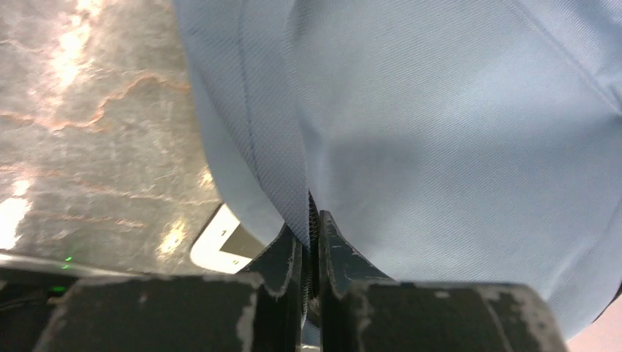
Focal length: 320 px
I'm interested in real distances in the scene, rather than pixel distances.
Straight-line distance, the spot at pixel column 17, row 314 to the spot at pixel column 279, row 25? about 9 inches
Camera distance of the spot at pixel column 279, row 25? about 6 inches
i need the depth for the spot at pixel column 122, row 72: about 6 inches
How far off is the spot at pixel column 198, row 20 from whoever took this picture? about 5 inches
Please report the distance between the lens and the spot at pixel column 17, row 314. about 8 inches
